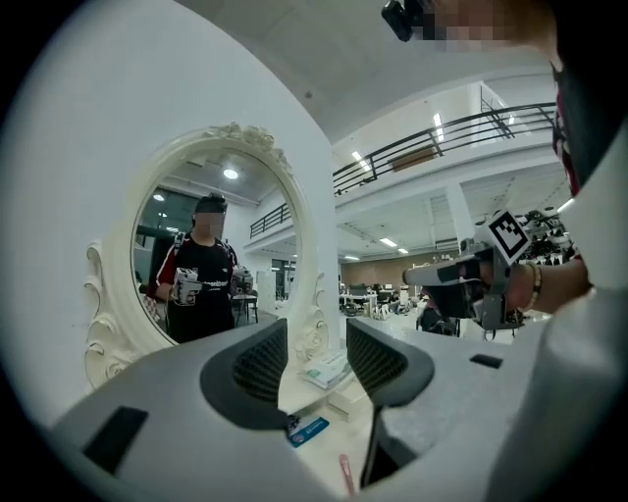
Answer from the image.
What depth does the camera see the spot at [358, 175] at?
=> 2987 millimetres
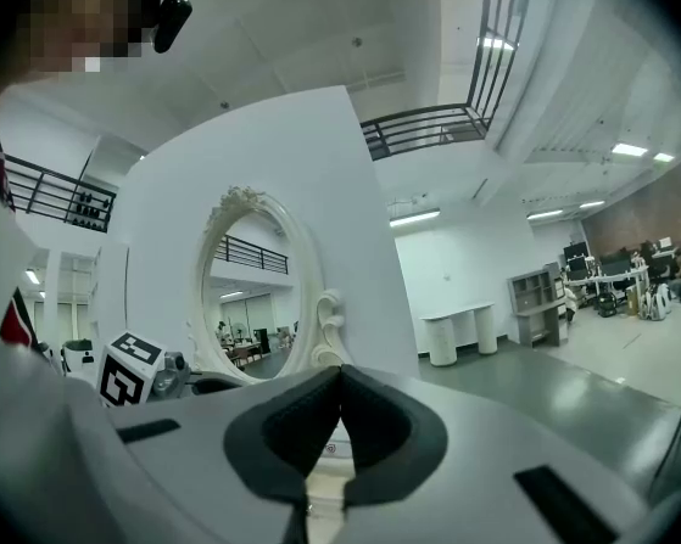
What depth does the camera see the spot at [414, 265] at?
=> 3092 millimetres
